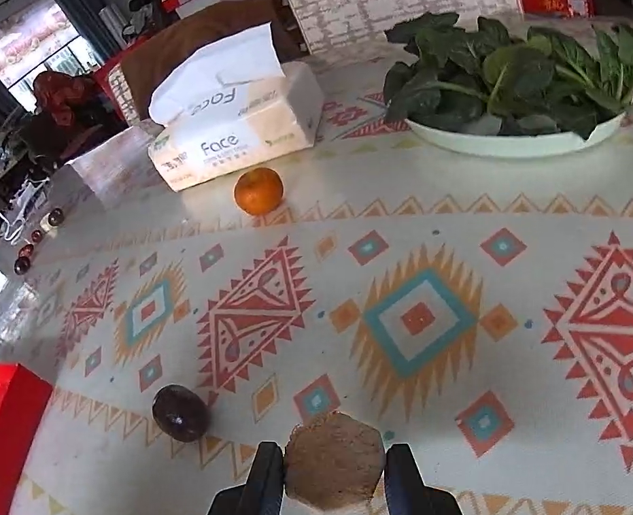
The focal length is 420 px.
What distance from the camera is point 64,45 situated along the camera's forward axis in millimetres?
4913

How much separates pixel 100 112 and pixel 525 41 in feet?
12.643

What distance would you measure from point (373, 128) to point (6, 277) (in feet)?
1.922

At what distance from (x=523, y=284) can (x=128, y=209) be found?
1.286 feet

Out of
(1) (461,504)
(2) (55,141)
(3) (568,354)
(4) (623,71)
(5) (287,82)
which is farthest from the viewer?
(2) (55,141)

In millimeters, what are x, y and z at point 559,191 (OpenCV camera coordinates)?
(129, -42, 197)

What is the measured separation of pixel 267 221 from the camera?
280mm

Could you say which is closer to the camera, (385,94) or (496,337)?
(496,337)

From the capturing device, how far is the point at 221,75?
322 mm

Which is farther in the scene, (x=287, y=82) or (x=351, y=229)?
(x=287, y=82)

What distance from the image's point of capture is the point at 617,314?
0.139 metres

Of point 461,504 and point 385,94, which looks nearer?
point 461,504

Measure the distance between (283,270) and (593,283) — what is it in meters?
0.162

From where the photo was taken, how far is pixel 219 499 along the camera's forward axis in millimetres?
85

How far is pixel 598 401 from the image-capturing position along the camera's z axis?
0.119 m

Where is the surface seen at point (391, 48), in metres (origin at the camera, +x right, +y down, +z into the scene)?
(0.084, -0.253, 0.450)

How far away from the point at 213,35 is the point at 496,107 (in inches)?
28.83

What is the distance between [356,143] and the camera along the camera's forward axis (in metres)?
0.307

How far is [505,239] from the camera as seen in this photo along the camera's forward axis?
0.189 metres

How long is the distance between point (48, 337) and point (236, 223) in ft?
0.688

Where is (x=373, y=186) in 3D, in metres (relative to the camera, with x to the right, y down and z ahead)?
(0.035, -0.045, 0.259)

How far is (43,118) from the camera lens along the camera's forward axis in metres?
2.931

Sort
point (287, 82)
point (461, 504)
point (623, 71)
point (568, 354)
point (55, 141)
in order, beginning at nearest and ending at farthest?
point (461, 504) → point (568, 354) → point (623, 71) → point (287, 82) → point (55, 141)
